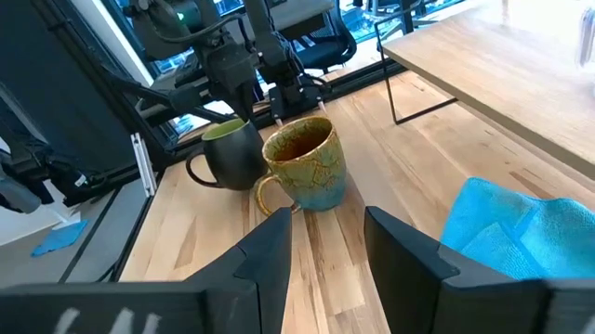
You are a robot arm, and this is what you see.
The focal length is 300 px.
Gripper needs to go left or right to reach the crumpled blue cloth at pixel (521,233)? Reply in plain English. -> Easy: right.
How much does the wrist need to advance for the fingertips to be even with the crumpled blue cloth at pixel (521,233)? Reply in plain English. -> Approximately 149 millimetres.
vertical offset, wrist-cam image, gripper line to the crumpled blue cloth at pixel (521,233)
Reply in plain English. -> Estimate: 103 millimetres down.
